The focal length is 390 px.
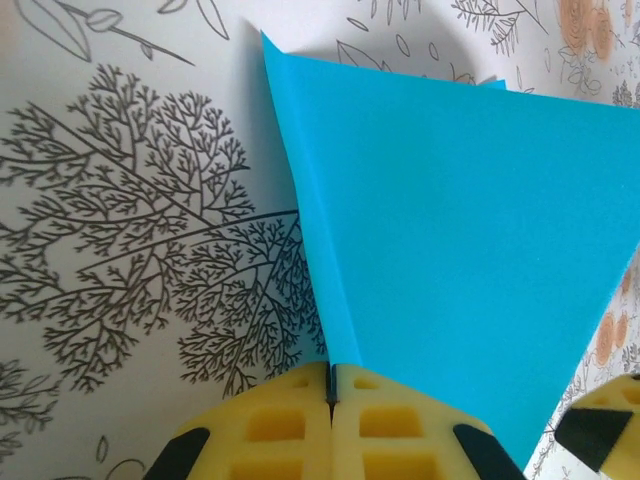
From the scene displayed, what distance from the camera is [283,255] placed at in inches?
3.81

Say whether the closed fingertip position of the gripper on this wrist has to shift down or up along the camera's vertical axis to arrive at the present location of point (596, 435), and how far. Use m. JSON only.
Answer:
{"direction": "down", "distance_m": 0.039}

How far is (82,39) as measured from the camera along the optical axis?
0.219 feet

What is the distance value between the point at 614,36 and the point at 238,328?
284 millimetres

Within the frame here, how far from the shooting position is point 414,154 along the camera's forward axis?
0.100m

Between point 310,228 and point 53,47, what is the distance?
2.39 inches

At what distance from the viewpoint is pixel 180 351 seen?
0.082 m

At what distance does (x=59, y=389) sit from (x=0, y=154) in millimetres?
41

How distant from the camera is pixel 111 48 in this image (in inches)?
2.73

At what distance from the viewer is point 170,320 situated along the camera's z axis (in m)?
0.080

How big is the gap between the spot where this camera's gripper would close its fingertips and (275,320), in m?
0.020

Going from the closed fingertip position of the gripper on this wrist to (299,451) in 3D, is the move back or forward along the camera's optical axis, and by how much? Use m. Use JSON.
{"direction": "back", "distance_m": 0.036}

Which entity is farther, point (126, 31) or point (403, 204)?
point (403, 204)

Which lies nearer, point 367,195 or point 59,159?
point 59,159

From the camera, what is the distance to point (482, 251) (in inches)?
4.07

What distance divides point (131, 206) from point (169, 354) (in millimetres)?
31

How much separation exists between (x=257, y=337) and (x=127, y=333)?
30 mm

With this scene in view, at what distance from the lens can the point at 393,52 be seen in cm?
11.5

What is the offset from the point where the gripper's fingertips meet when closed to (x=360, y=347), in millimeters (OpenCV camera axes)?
(8, -6, 11)

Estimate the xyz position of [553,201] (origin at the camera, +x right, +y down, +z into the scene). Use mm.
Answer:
(62, -11, 104)

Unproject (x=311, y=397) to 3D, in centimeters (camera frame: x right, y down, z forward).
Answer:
(-0.2, 3.0, 7.4)

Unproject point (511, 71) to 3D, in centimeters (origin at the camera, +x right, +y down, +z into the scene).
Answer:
(7.8, -7.0, 16.0)

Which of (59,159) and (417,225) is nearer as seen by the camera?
(59,159)

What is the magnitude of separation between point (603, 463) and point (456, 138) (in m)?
0.138

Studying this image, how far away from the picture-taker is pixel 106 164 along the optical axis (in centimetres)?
7.1
